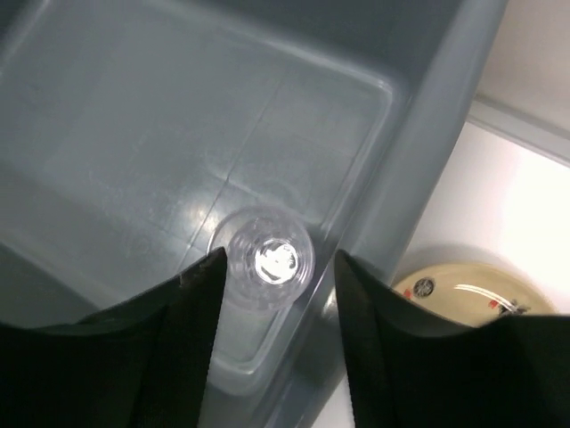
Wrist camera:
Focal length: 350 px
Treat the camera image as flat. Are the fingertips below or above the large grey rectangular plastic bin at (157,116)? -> The fingertips appear below the large grey rectangular plastic bin at (157,116) in the camera image.
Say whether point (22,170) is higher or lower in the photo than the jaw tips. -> Point (22,170) is higher in the photo.
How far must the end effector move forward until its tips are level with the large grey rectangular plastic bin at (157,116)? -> 22.1 cm ahead.
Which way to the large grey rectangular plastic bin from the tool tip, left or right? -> Easy: left.
